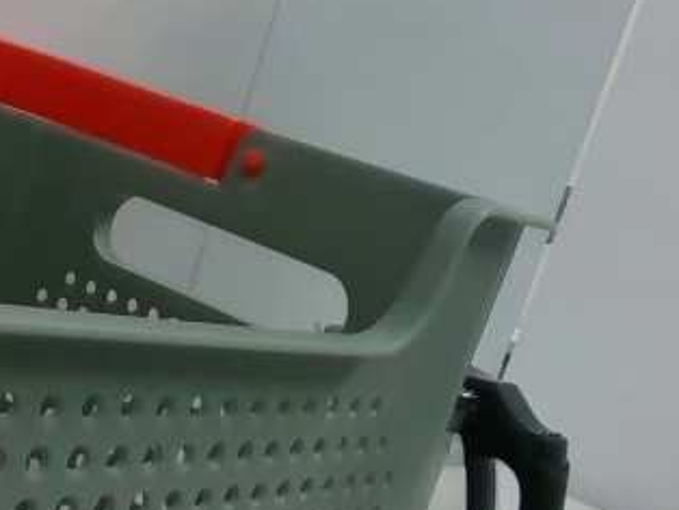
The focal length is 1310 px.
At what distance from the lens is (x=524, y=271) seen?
978 mm

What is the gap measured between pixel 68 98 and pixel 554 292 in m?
0.56

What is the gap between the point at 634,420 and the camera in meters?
0.95

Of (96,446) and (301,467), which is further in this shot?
(301,467)

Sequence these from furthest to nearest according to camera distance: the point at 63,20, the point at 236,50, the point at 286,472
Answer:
the point at 236,50 > the point at 63,20 > the point at 286,472

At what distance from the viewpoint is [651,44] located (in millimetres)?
950

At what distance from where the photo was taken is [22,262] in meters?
0.48

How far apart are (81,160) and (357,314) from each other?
13.2cm

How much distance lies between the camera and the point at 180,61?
0.60 metres

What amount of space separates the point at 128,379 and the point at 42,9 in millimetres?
321

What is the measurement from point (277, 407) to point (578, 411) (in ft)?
2.33

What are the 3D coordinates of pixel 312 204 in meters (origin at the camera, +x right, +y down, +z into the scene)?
(-0.009, -0.016, 0.426)

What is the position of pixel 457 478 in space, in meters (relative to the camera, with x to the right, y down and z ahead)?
(0.052, 0.098, 0.583)

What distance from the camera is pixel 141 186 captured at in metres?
0.47

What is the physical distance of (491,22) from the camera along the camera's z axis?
805 millimetres

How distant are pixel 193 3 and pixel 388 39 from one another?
158 millimetres

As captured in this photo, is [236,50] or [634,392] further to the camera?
[634,392]

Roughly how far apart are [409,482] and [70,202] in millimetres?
191

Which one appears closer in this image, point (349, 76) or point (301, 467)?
point (301, 467)

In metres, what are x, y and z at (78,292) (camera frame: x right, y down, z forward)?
(-0.095, 0.014, 0.476)

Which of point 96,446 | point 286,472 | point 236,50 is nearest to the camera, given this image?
point 96,446

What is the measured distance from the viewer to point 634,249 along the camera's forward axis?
3.120 ft

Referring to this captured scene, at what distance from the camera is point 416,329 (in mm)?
307
